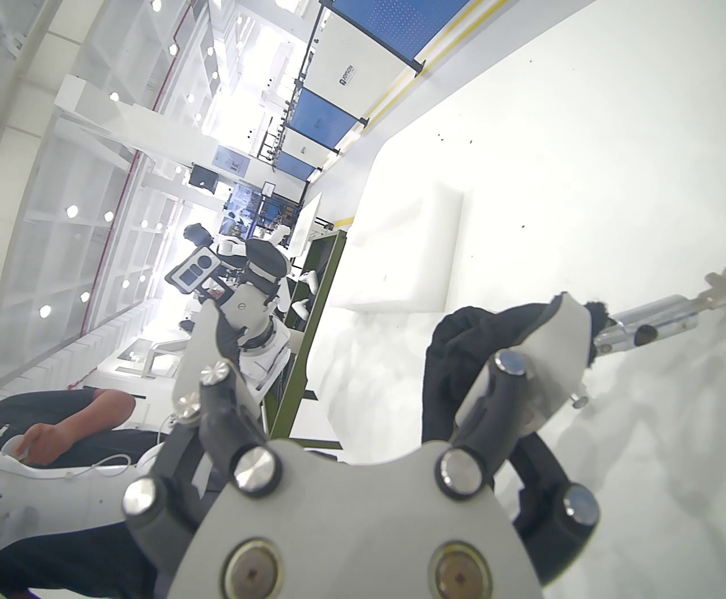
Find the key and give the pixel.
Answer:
(709,291)

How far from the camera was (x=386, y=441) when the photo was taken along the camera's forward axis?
33.4 centimetres

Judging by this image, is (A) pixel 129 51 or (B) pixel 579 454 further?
(A) pixel 129 51

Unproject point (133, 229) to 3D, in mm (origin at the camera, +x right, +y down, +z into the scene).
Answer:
(-4711, -1226, 5313)

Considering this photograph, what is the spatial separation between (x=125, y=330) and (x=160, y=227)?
2.26 metres

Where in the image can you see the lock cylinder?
[646, 324]

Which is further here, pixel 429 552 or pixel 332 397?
pixel 332 397

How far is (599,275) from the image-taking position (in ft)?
0.61

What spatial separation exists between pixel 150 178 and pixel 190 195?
0.82m

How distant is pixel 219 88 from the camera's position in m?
5.24

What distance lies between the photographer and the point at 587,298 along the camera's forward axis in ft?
0.62

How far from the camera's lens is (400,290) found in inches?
12.55

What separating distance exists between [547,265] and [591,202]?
57 mm

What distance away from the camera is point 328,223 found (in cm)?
430.3

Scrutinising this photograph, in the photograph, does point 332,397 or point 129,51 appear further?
point 129,51

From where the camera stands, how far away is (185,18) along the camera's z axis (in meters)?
4.13

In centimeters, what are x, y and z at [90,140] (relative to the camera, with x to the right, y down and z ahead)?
(-440.8, -239.6, 398.6)

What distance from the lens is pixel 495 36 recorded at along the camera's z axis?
176.4cm

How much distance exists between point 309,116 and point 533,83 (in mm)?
4758
